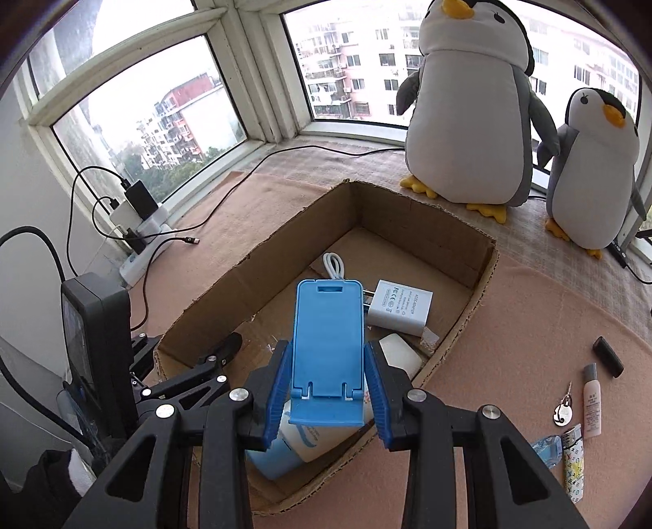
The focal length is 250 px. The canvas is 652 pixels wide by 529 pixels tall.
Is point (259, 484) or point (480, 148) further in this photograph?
point (480, 148)

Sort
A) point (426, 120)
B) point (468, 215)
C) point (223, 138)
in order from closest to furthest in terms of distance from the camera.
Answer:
point (426, 120)
point (468, 215)
point (223, 138)

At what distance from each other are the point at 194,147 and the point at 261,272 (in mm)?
409

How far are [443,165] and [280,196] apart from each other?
23.9 cm

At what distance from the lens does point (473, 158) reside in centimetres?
22.3

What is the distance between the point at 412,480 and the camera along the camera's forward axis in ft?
0.155

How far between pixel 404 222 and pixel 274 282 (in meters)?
0.142

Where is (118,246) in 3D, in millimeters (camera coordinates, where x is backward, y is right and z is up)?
(-335, -379, 65)

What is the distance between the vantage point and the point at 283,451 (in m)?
0.135

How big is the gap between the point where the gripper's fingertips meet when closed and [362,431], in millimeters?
84

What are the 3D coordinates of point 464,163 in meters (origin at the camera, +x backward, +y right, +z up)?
(-0.234, 0.156, 0.136)

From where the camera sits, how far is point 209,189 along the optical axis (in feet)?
1.477

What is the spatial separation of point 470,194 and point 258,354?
29.9 centimetres

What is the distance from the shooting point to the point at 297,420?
0.106 meters

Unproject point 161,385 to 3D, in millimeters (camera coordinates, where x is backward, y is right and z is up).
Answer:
(-141, -119, -73)

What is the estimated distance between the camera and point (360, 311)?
127 mm

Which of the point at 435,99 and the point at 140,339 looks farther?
the point at 435,99

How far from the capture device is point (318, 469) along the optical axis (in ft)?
0.504

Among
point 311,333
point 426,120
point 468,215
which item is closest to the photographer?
point 311,333

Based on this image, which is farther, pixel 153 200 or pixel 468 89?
pixel 153 200

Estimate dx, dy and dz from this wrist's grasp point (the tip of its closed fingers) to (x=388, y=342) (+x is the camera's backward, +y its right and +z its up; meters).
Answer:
(-0.057, 0.046, -0.009)

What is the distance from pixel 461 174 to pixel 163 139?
0.531m

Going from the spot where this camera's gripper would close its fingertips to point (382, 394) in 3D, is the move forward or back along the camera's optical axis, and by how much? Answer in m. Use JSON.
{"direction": "back", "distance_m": 0.049}

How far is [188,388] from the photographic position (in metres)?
0.152

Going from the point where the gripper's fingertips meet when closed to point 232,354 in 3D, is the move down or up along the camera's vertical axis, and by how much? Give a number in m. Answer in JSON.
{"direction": "down", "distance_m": 0.027}

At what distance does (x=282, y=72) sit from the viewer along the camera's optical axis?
0.380 m

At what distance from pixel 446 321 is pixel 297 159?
1.307 ft
